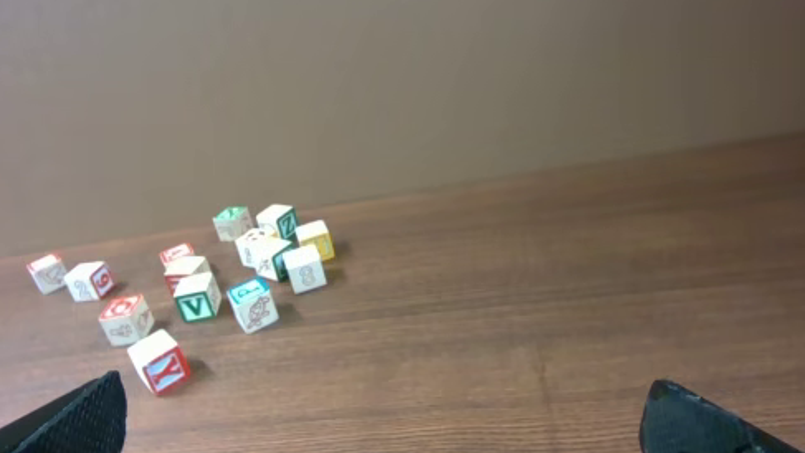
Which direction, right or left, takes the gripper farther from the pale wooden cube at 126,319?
Right

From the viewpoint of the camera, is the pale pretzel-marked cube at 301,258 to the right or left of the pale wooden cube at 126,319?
Right

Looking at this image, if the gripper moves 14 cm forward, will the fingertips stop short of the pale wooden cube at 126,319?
Yes

